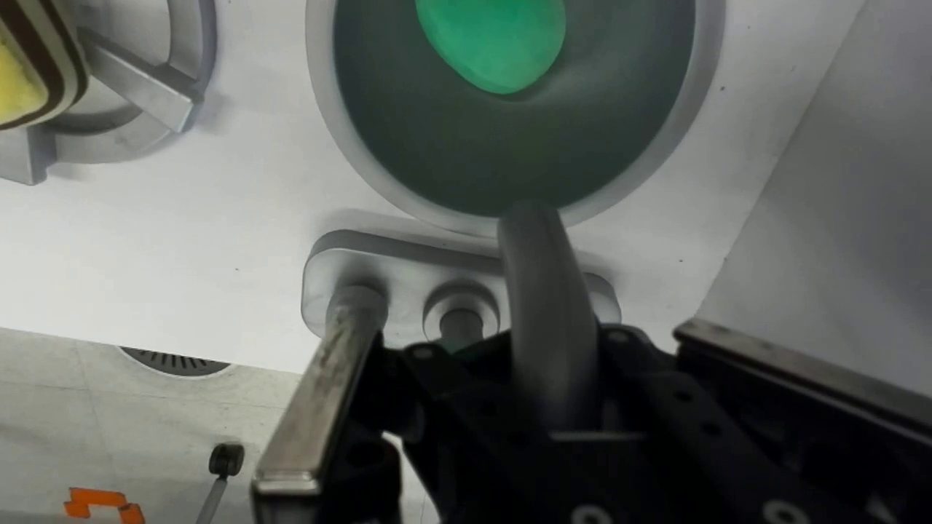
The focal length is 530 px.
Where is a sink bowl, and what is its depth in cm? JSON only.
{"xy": [461, 150], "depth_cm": 23.9}
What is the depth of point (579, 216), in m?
0.239
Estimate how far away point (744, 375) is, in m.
0.114
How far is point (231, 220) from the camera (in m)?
0.256
